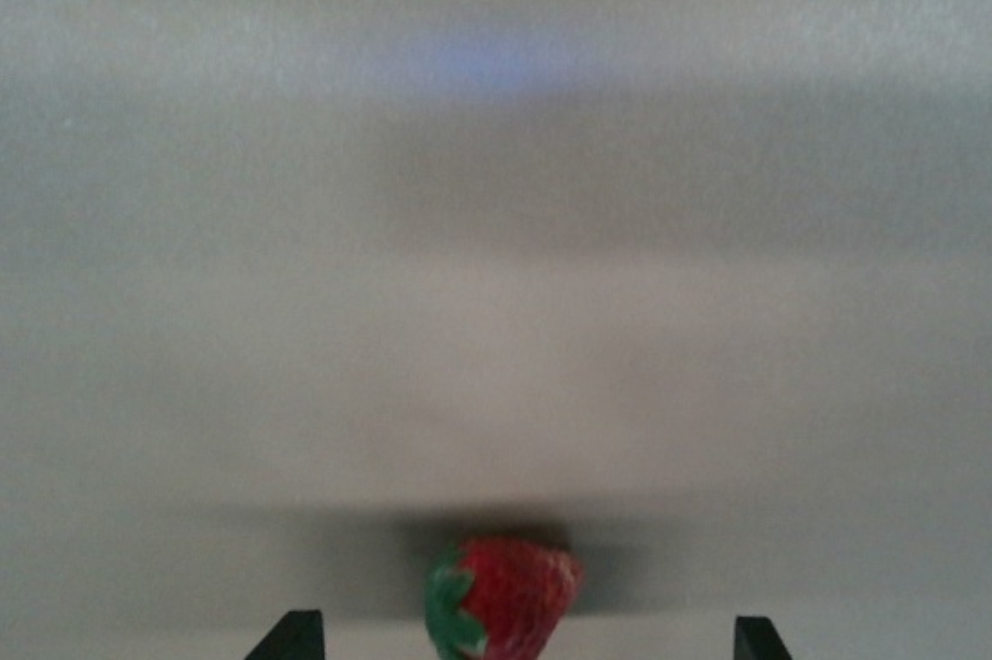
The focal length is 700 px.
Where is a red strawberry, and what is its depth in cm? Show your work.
Pixel: (498, 595)
Opposite edges: (433, 567), (549, 637)
Apparent size = √((549 - 433)² + (637 - 567)²) = 135 px
Real size ≈ 3.1 cm
Distance from the camera = focal length × real size / apparent size = 700 × 3.1 / 135 = 16.1 cm
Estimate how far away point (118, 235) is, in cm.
13.3
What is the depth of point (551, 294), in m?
0.14
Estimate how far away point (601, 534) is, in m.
0.17
